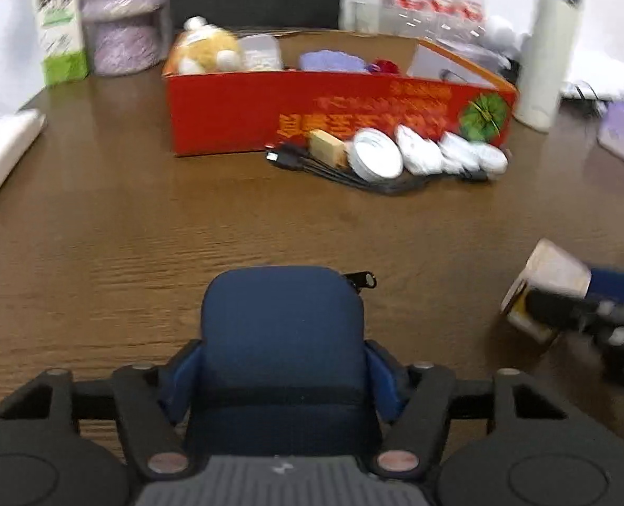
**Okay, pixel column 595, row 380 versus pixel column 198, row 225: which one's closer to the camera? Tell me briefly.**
Pixel column 595, row 380 sits closer.

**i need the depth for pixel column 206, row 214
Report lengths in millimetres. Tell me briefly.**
Maybe 247mm.

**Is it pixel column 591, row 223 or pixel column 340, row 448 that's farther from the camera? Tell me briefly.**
Pixel column 591, row 223 is further away.

